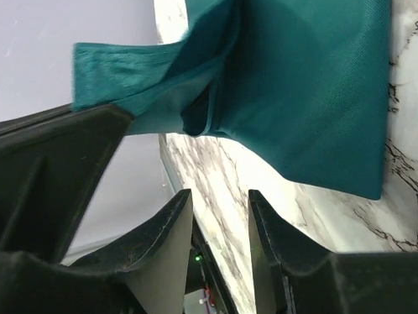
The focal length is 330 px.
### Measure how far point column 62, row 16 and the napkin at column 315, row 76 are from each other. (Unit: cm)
45.3 cm

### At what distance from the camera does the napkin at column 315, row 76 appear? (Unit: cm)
15.5 cm

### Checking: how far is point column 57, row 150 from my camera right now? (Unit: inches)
5.2 in

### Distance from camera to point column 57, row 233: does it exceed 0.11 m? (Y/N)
Y

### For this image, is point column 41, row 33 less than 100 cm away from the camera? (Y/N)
Y

